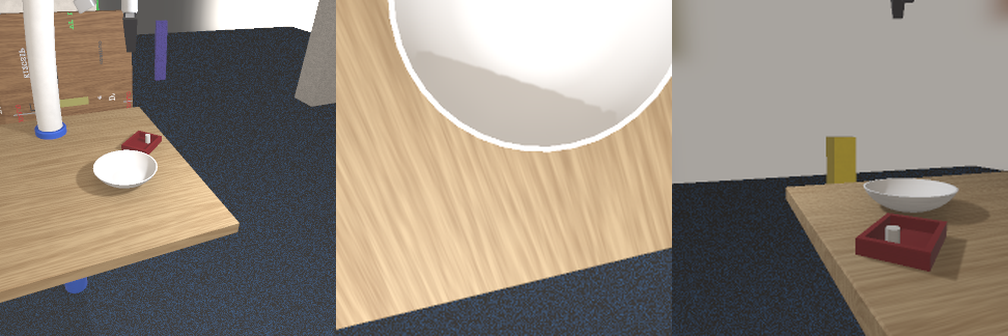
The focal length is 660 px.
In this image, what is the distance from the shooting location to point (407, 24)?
1.159ft

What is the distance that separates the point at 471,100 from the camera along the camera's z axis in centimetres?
37.4

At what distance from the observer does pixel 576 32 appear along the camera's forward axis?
1.222 ft

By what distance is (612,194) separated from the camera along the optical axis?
41.2 cm

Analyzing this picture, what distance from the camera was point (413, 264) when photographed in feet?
1.45

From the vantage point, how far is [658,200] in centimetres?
41.2
